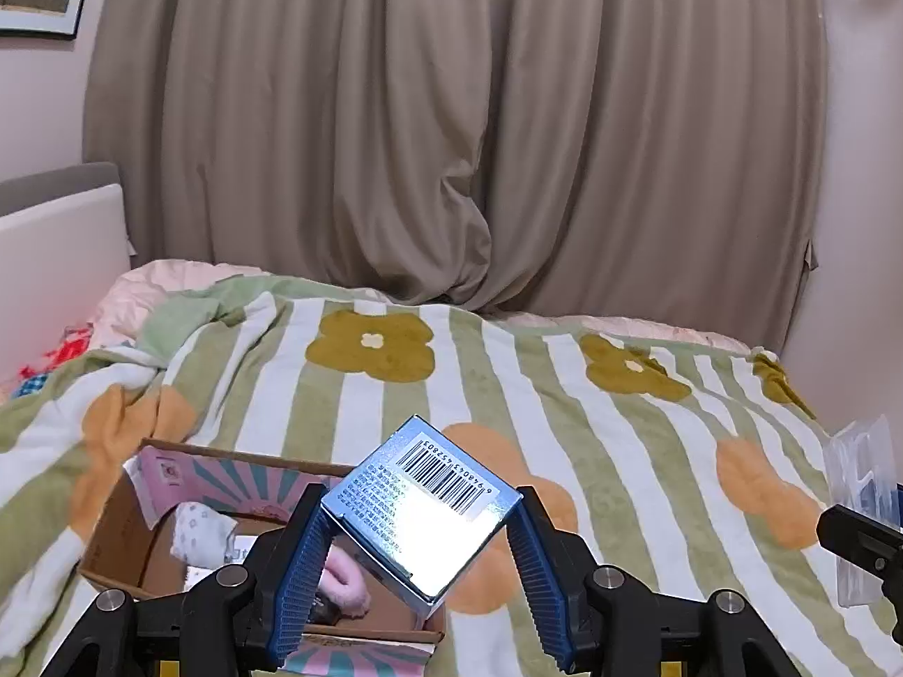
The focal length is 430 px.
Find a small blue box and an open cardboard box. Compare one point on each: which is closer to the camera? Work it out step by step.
Small blue box: at (422, 512), depth ≈ 9.7 cm
Open cardboard box: at (129, 539), depth ≈ 33.6 cm
Compare the depths: 9.7 < 33.6
Answer: small blue box
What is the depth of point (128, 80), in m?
0.748
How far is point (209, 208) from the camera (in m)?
1.006
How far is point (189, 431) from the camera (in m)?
0.547
